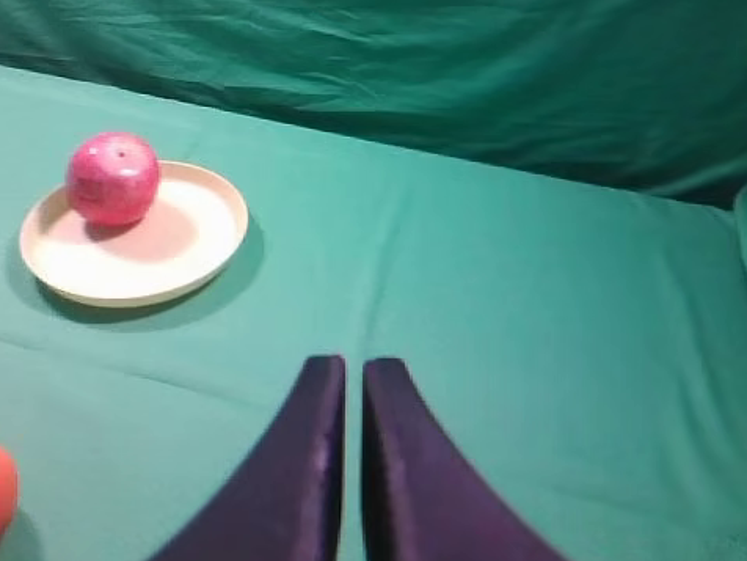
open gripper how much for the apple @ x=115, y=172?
2.9 inches wide.

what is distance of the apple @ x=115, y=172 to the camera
Looks like 24.4 inches.

